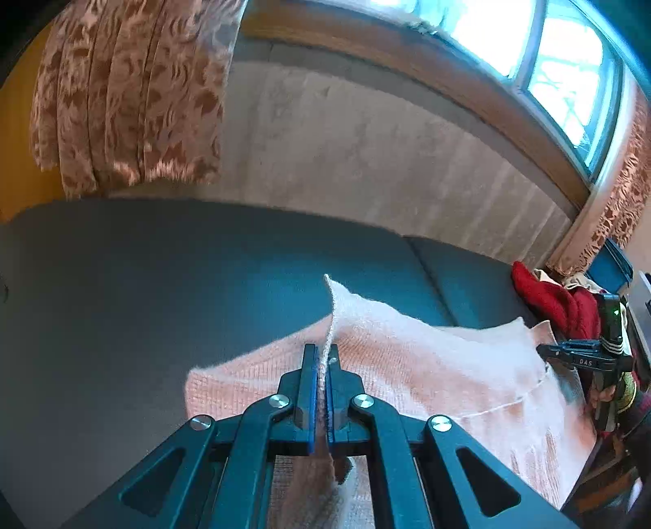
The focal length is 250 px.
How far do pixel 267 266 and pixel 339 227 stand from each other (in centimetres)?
16.0

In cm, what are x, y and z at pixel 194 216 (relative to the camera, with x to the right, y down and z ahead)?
(-18.9, -9.6, 32.8)

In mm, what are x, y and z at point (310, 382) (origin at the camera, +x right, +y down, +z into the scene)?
(-5, 41, 96)

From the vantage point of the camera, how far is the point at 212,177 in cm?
40.1

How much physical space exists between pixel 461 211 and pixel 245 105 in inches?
25.61

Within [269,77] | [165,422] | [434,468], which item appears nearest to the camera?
[434,468]

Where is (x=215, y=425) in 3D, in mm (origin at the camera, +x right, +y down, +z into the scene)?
(-35, 48, 67)

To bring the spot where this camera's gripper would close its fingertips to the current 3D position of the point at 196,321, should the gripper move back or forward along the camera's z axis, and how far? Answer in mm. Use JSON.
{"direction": "forward", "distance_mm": 85}

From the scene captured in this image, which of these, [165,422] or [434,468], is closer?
[434,468]

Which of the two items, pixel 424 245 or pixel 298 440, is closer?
pixel 298 440

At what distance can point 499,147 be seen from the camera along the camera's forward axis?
51.1 centimetres

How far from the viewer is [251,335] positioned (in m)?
0.224

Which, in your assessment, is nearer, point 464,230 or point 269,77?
point 269,77

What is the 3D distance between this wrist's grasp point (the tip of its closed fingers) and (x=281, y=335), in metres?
0.112

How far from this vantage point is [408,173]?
0.568 meters

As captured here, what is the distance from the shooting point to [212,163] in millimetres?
387

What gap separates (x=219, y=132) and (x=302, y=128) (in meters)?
0.194

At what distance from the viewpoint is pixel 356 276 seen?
32.7cm

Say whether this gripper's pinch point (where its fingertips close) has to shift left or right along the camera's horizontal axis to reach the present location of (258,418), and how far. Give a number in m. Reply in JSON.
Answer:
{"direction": "left", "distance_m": 0.021}

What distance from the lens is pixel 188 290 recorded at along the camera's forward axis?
0.237m

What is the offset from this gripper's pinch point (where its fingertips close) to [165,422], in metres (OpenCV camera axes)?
(-0.119, 0.072, 0.010)

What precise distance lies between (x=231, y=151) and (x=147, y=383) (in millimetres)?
507

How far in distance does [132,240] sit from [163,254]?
0.062 m

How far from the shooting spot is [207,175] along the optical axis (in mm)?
393

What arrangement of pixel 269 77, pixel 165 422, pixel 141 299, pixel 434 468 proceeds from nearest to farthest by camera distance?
pixel 434 468 → pixel 165 422 → pixel 141 299 → pixel 269 77

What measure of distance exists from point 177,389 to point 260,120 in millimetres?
519

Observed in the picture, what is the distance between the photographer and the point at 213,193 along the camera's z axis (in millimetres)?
554
